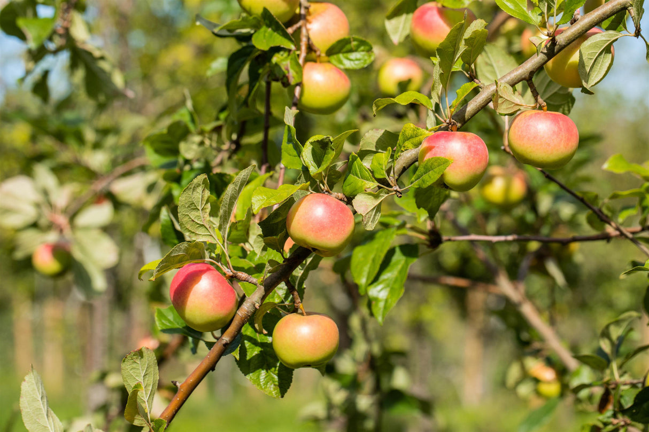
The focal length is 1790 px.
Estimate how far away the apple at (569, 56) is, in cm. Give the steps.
Edge pixels: (556, 83), (612, 45)
True size ≈ 6.5 cm
Size in pixels = √((612 - 556)² + (83 - 45)²) = 68 px
Depth = focal length · true size / size in pixels = 1790 · 6.5 / 68 = 171.1 cm
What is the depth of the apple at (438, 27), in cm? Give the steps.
Edge pixels: (419, 51), (468, 9)
True size ≈ 6.8 cm
Size in pixels = √((468 - 419)² + (51 - 9)²) = 65 px
Depth = focal length · true size / size in pixels = 1790 · 6.8 / 65 = 187.3 cm
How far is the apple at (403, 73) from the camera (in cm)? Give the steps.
Edge pixels: (377, 76), (423, 76)
True size ≈ 6.0 cm
Size in pixels = 423 - 377 = 46 px
Depth = focal length · true size / size in pixels = 1790 · 6.0 / 46 = 233.5 cm
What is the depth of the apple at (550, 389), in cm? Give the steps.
Edge pixels: (535, 388), (561, 388)
True size ≈ 4.0 cm
Size in pixels = 561 - 535 = 26 px
Depth = focal length · true size / size in pixels = 1790 · 4.0 / 26 = 275.4 cm
